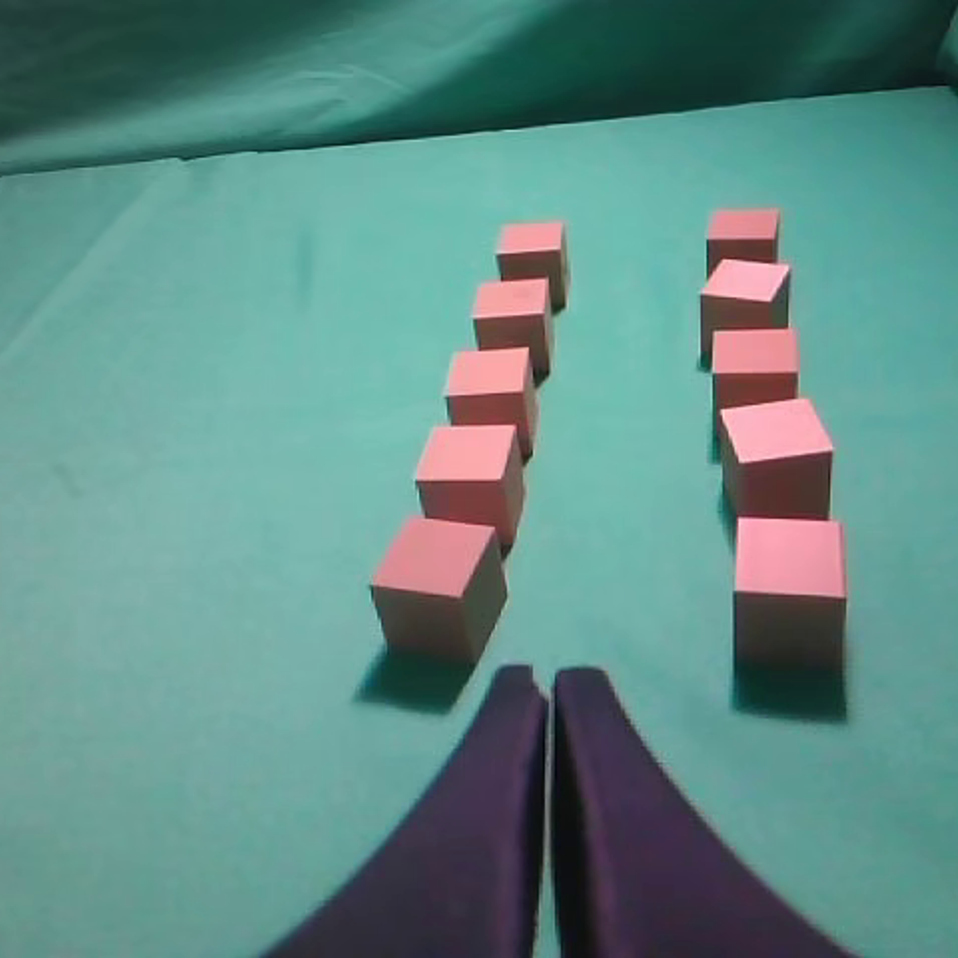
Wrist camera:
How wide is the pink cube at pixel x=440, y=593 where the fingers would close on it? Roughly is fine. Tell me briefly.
The pink cube at pixel x=440, y=593 is roughly 42 mm across.
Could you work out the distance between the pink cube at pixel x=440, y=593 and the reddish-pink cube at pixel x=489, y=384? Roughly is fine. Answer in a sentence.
From the pink cube at pixel x=440, y=593 to the reddish-pink cube at pixel x=489, y=384 it is 111 mm.
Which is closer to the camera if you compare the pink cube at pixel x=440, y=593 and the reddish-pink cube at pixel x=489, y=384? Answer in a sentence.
Of the pink cube at pixel x=440, y=593 and the reddish-pink cube at pixel x=489, y=384, nearest the camera position is the pink cube.
